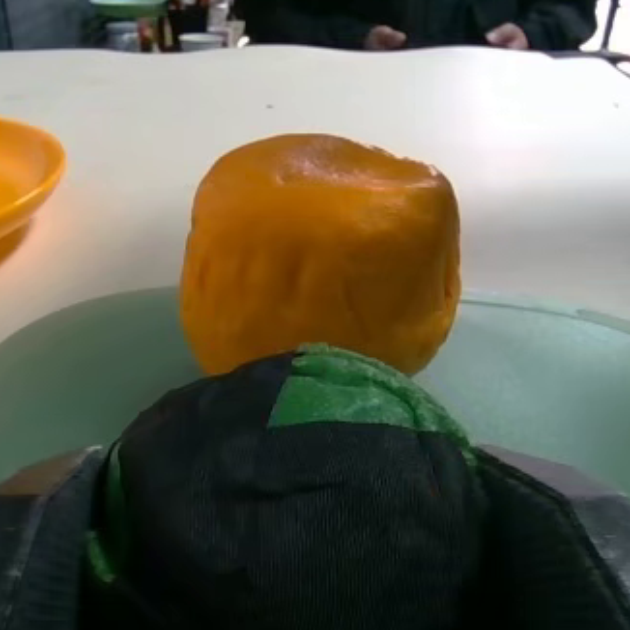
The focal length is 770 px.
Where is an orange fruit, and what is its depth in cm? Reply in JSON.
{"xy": [323, 238], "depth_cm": 15.7}
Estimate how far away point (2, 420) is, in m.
0.185
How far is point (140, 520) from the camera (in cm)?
8.4
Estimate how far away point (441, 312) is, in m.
0.172
